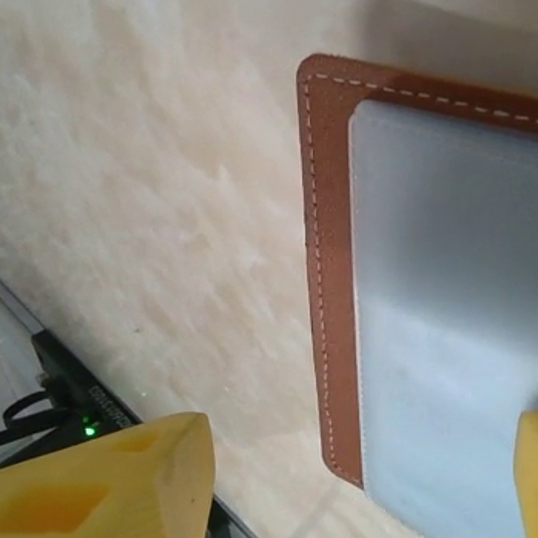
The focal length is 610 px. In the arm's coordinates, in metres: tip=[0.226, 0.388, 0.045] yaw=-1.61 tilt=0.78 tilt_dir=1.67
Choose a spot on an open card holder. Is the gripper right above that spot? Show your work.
Open card holder: at (332, 299)
Going straight down, the gripper lands at: (434, 380)
Gap right in the picture ~ -0.026 m
Gap up in the picture ~ 0.002 m
Picture right, in the arm's axes = (cos(yaw), sin(yaw)) = (cos(-1.61), sin(-1.61)) = (-0.039, -0.999)
Picture up, in the arm's axes = (-sin(yaw), cos(yaw)) = (0.999, -0.039)
Move = gap right * picture right + gap up * picture up = -0.026 * (-0.039, -0.999) + 0.002 * (0.999, -0.039) = (0.003, 0.026) m
New position = tip + move = (0.226, 0.388) + (0.003, 0.026) = (0.229, 0.414) m
Distance to move = sqrt(0.003**2 + 0.026**2) = 0.026 m
Lined up (within 0.02 m)? 0.026 >= 0.02, so no
